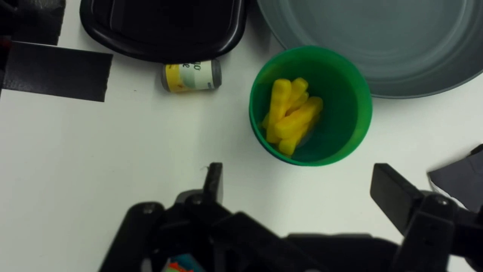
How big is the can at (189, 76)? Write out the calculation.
Physical size ≈ 5.4 cm
Edge pixels: (162, 80), (221, 73)
Size in pixels = √((221 − 162)² + (80 − 73)²) = 59 px
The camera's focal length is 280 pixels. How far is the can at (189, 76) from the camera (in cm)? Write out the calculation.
Distance from the camera = focal length × physical size / size in pixels = 280 × 5.4 / 59 = 25.6 cm
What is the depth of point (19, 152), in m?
0.27
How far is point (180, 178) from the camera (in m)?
0.27
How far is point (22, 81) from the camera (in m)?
0.28
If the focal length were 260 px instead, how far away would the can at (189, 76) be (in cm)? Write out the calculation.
Distance from the camera = focal length × physical size / size in pixels = 260 × 5.4 / 59 = 23.8 cm
